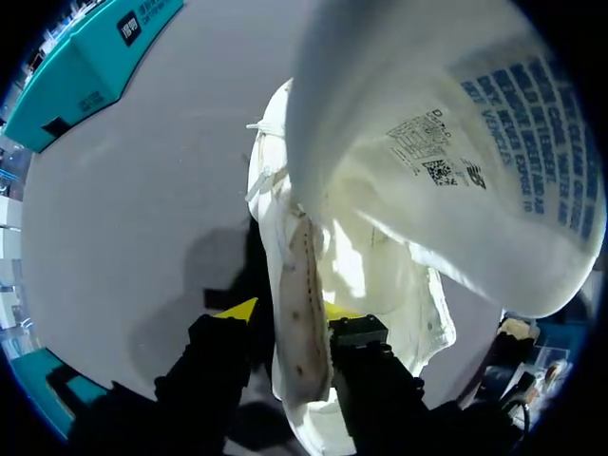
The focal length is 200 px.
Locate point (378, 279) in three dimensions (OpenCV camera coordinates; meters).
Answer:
(0.067, 0.043, 0.153)

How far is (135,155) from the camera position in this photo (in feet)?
0.477

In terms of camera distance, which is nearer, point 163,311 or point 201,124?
point 163,311

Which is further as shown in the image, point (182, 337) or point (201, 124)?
point (201, 124)

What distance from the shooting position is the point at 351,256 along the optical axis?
0.150 meters

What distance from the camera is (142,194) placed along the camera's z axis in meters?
0.144

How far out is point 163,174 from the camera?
5.87 inches

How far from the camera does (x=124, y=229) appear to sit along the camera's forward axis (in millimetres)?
138

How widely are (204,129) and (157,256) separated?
122 millimetres

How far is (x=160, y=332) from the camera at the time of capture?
134mm

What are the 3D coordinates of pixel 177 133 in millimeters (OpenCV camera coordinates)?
(-117, -91, 154)

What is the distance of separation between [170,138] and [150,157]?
2.7cm

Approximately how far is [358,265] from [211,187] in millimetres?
135

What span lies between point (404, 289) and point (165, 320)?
0.214 m

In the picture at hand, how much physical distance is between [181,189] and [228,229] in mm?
56

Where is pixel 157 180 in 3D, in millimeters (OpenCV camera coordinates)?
(-128, -43, 148)

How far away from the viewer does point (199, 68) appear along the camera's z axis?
164 millimetres

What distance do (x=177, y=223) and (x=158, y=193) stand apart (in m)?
0.036

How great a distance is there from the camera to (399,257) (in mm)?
155

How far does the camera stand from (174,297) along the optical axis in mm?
141
